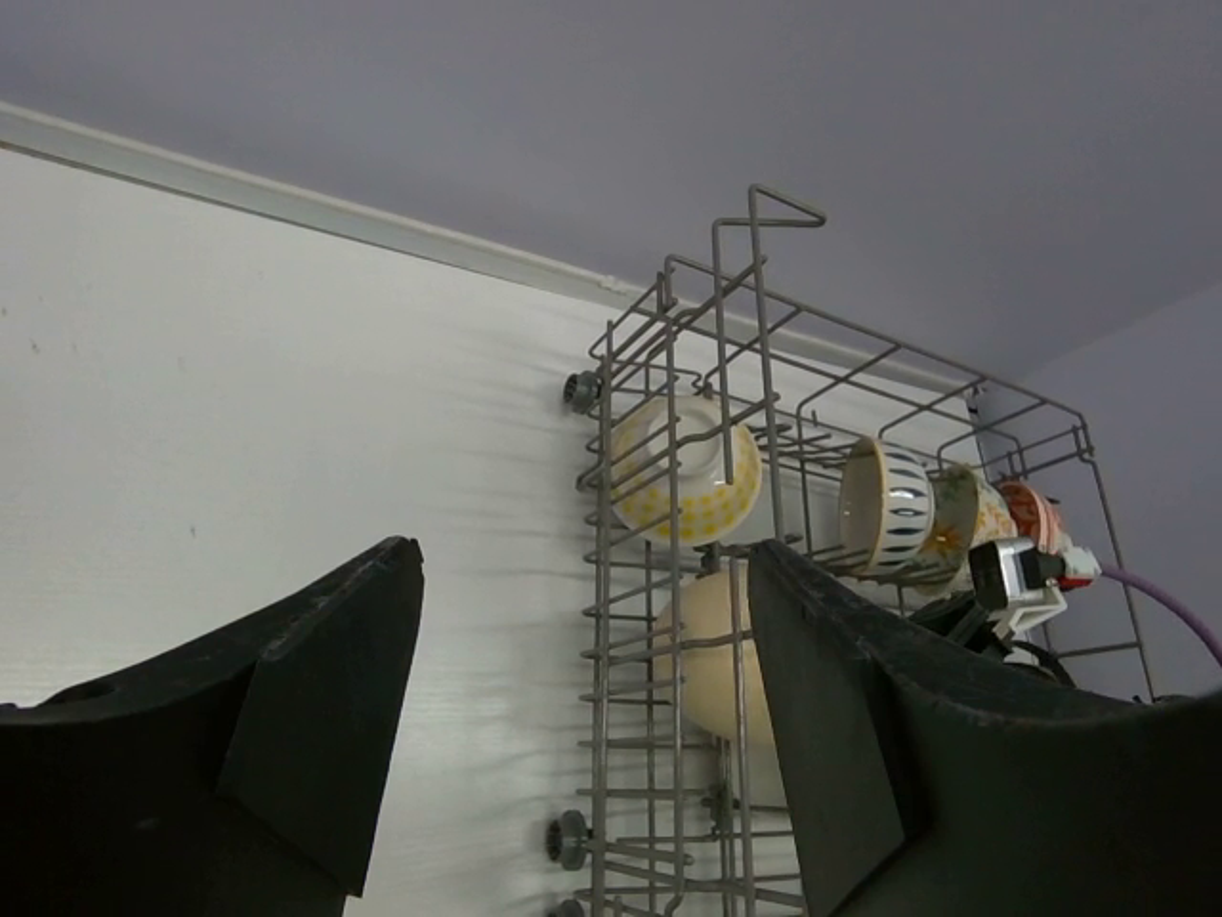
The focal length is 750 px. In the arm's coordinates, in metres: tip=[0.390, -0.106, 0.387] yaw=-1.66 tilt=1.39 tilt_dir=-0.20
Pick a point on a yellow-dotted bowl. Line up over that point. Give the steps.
Yellow-dotted bowl: pixel (715, 505)
Spot straight below the gripper: (299, 746)
Error right in the image ≈ 0.234 m
Error up in the image ≈ 0.163 m
Image right, in the arm's axes = (cos(yaw), sin(yaw)) = (cos(-1.66), sin(-1.66)) = (-0.089, -0.996)
Image up, in the arm's axes = (-sin(yaw), cos(yaw)) = (0.996, -0.089)
Move = error right · image right + error up · image up = 0.234 · (-0.089, -0.996) + 0.163 · (0.996, -0.089) = (0.142, -0.248) m
Target = tip + move = (0.390, -0.106) + (0.142, -0.248) = (0.532, -0.354) m
Distance to move = √(0.142² + (-0.248)²) = 0.286 m
Lined up already (within 0.02 m)? 0.286 ≥ 0.02, so no
